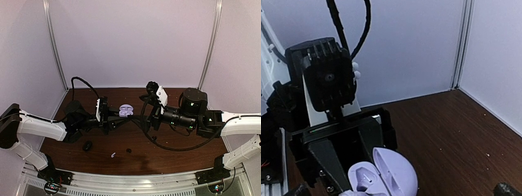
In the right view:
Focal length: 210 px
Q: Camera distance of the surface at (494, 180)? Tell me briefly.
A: Along the camera's viewing axis, the surface at (494, 180) is 47.7 cm out.
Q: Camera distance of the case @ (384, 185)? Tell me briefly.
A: Along the camera's viewing axis, the case @ (384, 185) is 13.1 cm out.
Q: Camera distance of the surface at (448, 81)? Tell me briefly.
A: Along the camera's viewing axis, the surface at (448, 81) is 94.0 cm out.
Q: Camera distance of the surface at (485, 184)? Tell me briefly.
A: Along the camera's viewing axis, the surface at (485, 184) is 46.9 cm out.
